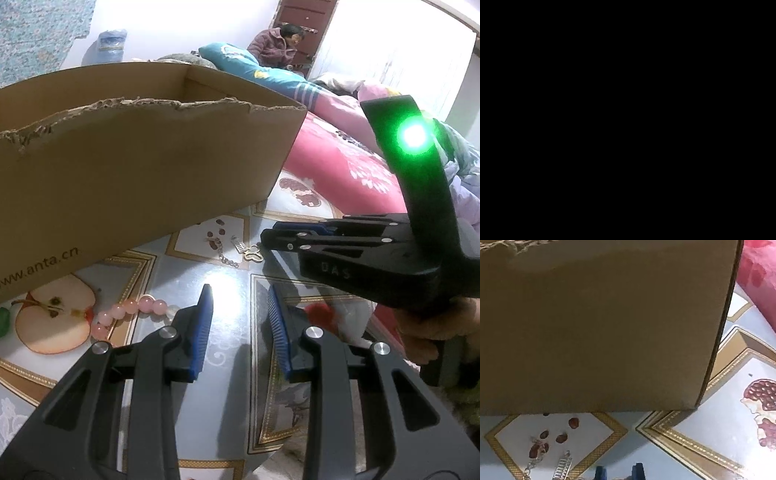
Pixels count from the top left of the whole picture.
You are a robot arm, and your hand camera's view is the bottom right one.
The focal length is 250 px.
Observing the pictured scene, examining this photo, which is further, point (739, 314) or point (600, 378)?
point (739, 314)

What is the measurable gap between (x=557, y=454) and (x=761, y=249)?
396mm

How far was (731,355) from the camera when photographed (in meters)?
0.187

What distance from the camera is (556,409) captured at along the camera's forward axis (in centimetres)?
15.1

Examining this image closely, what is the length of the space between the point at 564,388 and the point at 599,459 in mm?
45

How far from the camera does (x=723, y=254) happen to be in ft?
0.270

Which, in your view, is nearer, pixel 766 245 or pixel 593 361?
pixel 593 361

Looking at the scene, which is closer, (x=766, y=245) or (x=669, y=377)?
(x=669, y=377)

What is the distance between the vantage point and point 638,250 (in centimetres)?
8.2

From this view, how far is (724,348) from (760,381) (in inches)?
1.62

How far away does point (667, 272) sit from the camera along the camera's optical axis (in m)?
0.088

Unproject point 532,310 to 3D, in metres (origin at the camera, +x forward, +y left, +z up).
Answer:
(0.098, 0.039, 0.022)

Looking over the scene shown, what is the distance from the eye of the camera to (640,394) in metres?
0.140

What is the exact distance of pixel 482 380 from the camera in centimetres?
12.7

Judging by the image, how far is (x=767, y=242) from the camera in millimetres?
337

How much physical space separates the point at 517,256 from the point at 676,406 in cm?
12.0

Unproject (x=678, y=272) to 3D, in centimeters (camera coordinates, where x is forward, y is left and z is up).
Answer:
(8.8, -1.9, 3.3)

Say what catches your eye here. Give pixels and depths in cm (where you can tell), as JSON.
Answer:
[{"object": "cardboard box", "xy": [547, 329], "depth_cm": 10.5}, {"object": "small chain", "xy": [531, 474]}]
